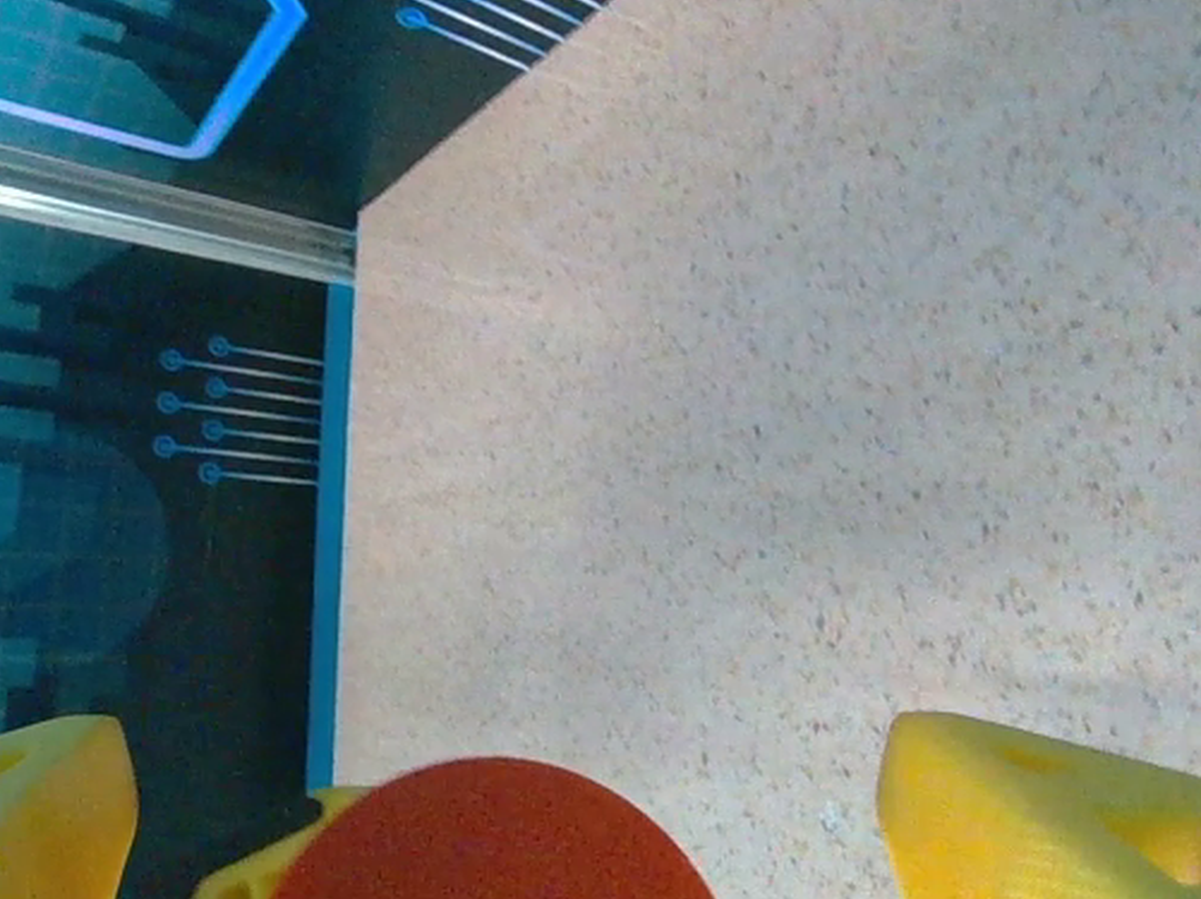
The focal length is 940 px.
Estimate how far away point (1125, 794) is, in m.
0.072
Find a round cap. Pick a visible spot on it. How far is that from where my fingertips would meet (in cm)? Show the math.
Where the fingertips would meet: at (504, 763), depth ≈ 9.3 cm
Round cap: at (492, 885), depth ≈ 9.3 cm
Ahead = object depth - fingertip depth = 9.3 - 9.3 = 0.0 cm
Right of the fingertips ≈ -0.1 cm
Down from the fingertips ≈ 1.2 cm
Straight-line distance = sqrt(ahead^2 + right^2 + down^2) = sqrt(0.0^2 + (-0.1)^2 + 1.2^2) = 1.2 cm
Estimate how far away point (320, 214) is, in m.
0.825
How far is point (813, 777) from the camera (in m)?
0.353
